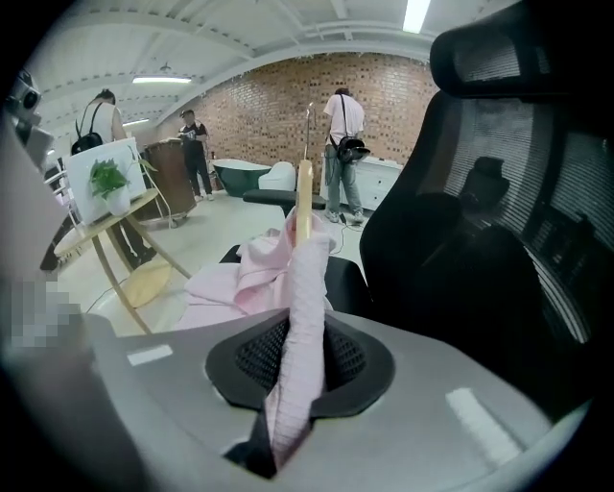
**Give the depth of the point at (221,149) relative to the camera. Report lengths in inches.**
106.8

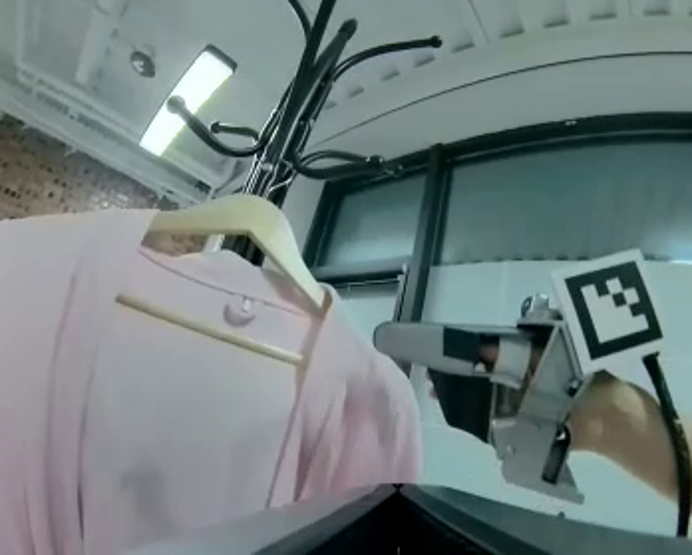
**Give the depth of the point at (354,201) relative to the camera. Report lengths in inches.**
91.2

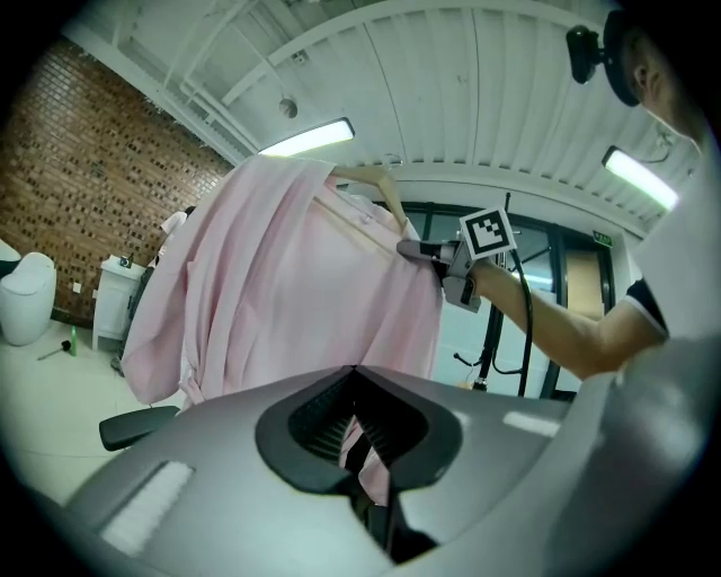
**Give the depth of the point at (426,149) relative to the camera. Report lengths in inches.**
56.9

